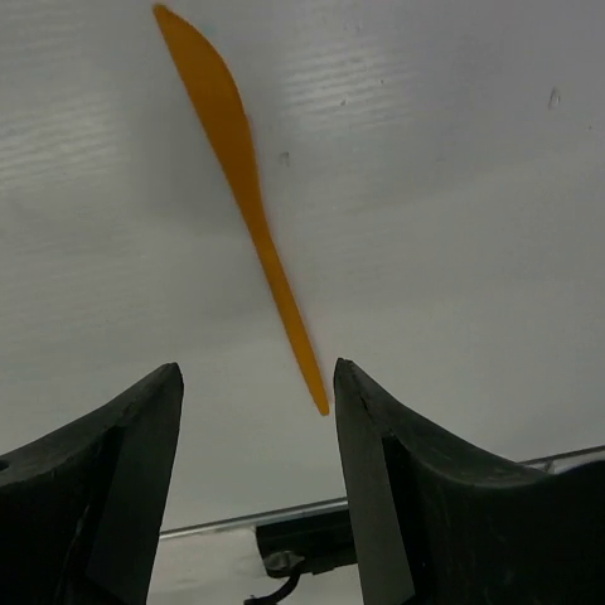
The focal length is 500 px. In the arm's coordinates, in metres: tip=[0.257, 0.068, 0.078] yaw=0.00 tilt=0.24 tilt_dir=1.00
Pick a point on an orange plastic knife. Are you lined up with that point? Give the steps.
Orange plastic knife: at (206, 76)
Where the gripper would land: (241, 263)
Offset right in the picture: about -0.007 m
Offset up in the picture: about 0.070 m
Picture right, in the arm's axes = (cos(yaw), sin(yaw)) = (cos(0.00), sin(0.00)) = (1.000, 0.000)
Picture up, in the arm's axes = (-sin(yaw), cos(yaw)) = (0.000, 1.000)
Move = offset right * picture right + offset up * picture up = -0.007 * (1.000, 0.000) + 0.070 * (0.000, 1.000) = (-0.007, 0.070) m
Goal = tip + move = (0.257, 0.068) + (-0.007, 0.070) = (0.250, 0.138) m
Length of the move = sqrt((-0.007)^2 + 0.070^2) = 0.070 m
Lined up (within 0.02 m)? 0.070 >= 0.02, so no
